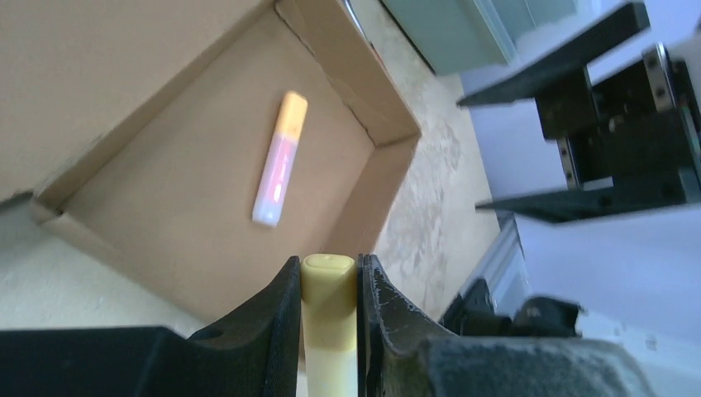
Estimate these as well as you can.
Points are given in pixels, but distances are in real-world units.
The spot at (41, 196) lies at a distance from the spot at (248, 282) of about fifteen centimetres.
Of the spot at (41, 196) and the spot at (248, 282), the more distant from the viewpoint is the spot at (248, 282).
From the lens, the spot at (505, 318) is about forty-six centimetres away.
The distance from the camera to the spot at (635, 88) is twenty-three centimetres.
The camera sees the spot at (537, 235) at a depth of seventy centimetres.
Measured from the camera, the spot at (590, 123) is twenty-five centimetres away.
